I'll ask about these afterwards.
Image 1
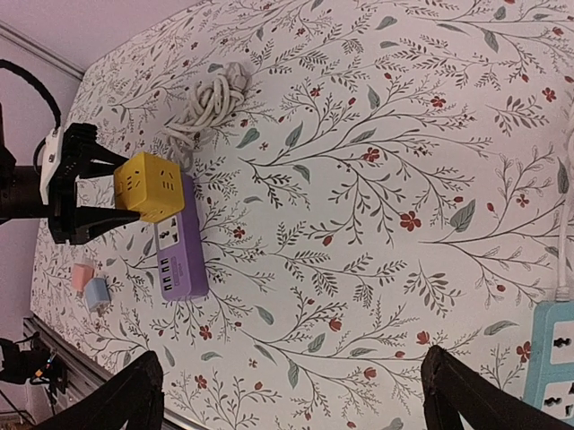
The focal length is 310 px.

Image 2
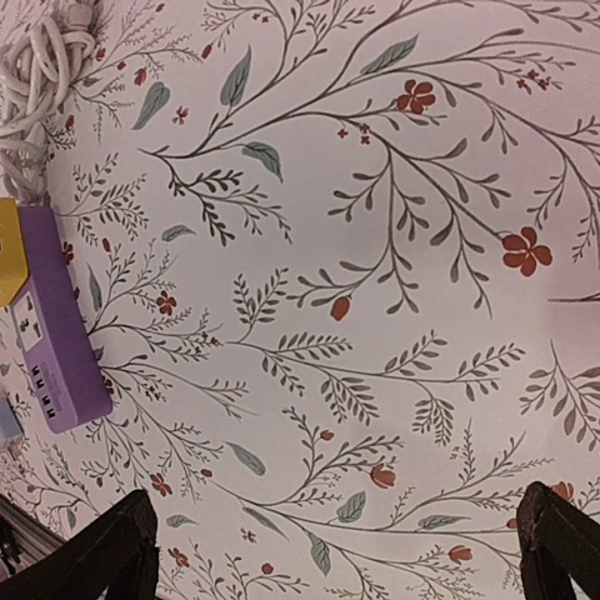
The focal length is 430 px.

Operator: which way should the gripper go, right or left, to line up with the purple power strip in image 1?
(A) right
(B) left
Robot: B
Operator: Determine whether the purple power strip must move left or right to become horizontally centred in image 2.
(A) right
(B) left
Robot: A
